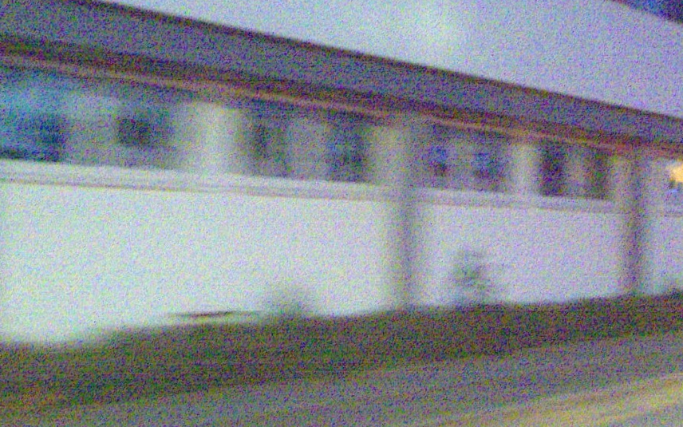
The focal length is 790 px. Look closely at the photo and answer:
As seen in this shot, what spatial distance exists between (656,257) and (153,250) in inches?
402

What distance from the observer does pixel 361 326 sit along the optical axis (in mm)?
8826

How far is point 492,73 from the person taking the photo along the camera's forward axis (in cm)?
1087

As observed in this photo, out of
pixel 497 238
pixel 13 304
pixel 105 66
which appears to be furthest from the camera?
pixel 497 238

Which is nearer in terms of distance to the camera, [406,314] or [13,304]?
[13,304]

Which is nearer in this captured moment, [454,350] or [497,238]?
[454,350]

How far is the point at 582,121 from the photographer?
12.4 meters

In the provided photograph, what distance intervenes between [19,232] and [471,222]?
6.49 metres

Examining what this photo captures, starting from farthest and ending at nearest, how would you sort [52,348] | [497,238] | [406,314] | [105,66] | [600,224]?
[600,224], [497,238], [406,314], [105,66], [52,348]

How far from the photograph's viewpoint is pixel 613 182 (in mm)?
14375

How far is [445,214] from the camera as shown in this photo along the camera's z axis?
11.6 metres

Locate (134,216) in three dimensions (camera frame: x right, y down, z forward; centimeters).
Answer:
(-225, 4, 882)

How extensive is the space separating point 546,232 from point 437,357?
504 cm

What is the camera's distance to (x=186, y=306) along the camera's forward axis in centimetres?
916

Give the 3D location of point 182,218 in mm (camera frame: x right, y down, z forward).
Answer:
(-1798, 54, 9145)

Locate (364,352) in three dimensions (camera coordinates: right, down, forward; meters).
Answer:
(0.24, 1.36, 8.04)

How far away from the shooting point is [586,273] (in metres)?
13.7

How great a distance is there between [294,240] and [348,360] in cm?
252

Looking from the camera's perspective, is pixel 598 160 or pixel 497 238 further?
pixel 598 160

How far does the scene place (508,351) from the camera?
938 cm

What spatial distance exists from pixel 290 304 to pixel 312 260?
170 centimetres

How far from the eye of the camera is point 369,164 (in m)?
11.4

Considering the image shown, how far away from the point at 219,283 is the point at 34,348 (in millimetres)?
2592
